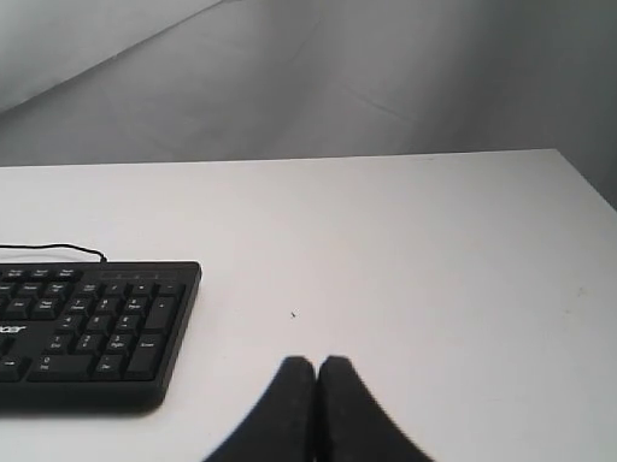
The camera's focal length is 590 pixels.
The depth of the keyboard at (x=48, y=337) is 391 mm.
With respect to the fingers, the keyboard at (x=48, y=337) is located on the left.
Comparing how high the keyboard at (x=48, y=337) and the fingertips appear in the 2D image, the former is higher.
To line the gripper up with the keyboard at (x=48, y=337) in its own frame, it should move 169 mm to the left and 108 mm down.
